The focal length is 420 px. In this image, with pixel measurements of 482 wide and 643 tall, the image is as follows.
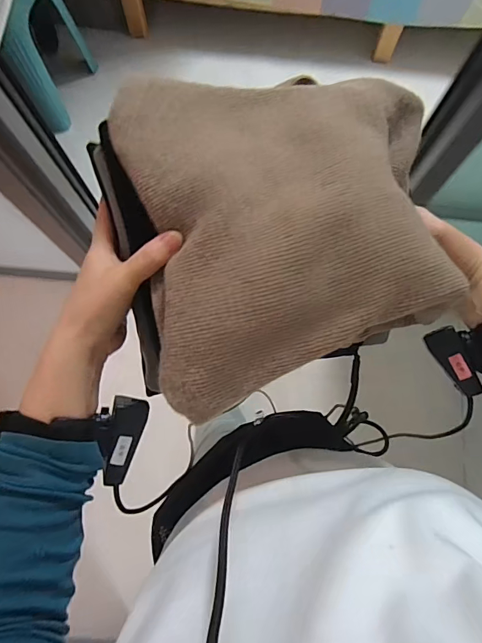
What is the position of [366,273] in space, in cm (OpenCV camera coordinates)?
(8.9, -3.4, 29.4)

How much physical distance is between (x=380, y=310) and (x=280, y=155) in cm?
14.1

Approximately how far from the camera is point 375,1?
1403mm

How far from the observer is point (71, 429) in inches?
12.52

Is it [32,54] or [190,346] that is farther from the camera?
[32,54]

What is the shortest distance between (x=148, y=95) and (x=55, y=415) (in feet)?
0.83

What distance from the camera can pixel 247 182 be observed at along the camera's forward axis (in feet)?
1.02

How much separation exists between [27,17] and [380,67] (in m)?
1.25

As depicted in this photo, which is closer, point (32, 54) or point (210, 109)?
point (210, 109)

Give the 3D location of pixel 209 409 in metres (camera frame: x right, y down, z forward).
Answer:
(-0.023, 0.065, 0.310)

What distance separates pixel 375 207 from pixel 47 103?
1458 millimetres

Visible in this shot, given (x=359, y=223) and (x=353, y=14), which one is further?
(x=353, y=14)

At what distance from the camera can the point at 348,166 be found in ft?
0.98

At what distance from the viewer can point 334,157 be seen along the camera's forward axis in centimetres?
30.1

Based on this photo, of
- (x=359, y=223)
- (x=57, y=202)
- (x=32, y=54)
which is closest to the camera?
(x=359, y=223)

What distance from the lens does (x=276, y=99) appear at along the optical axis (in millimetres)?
349

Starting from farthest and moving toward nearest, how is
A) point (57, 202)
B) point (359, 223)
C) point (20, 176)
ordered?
point (57, 202), point (20, 176), point (359, 223)

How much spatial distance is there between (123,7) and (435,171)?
1.39 m

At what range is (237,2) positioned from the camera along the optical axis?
1470 millimetres

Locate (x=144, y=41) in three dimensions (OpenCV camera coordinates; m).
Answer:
(-0.367, -1.068, 1.592)

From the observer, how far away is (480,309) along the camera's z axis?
38.1 centimetres

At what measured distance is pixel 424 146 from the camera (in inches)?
26.97

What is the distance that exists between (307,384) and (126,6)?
146.5 cm
